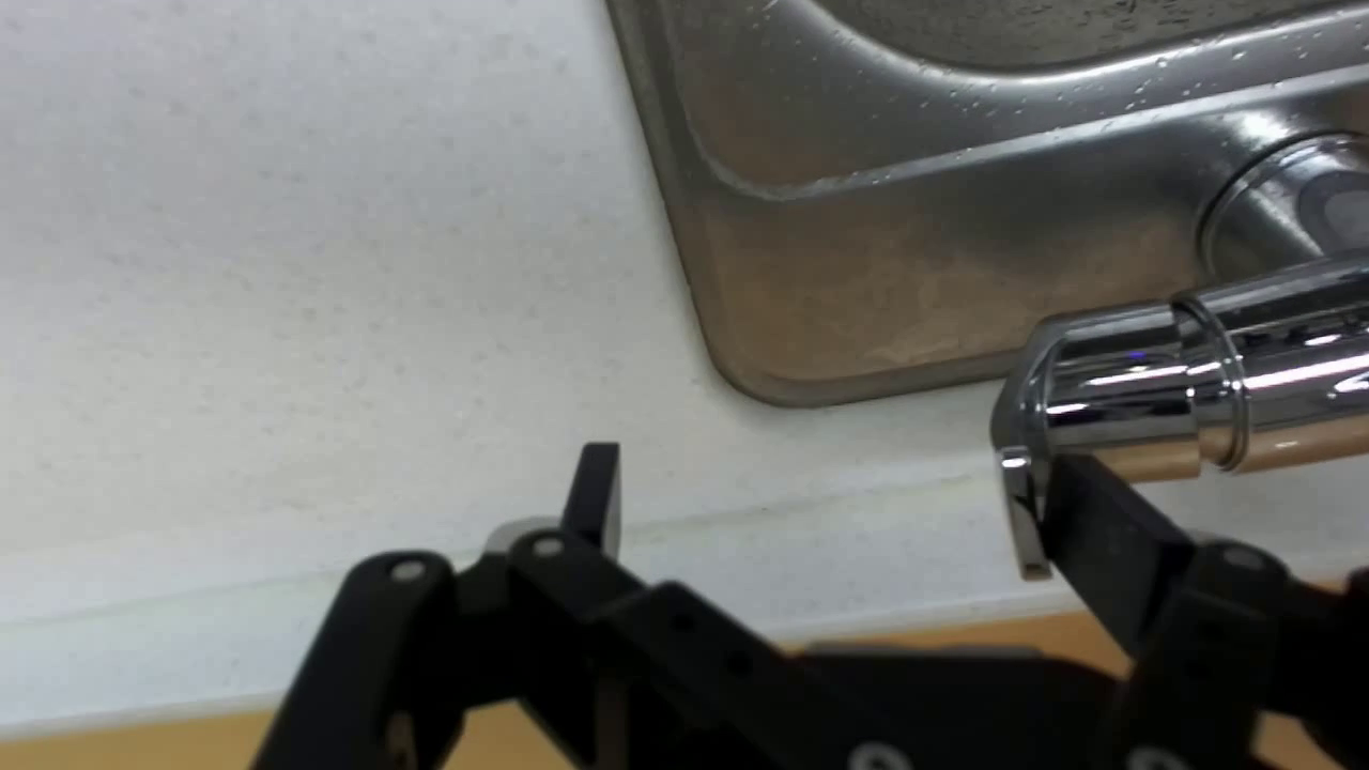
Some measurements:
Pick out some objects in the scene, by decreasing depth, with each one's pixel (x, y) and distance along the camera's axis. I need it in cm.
stainless steel sink: [864, 198]; 24.5 cm
chrome faucet: [1265, 366]; 19.3 cm

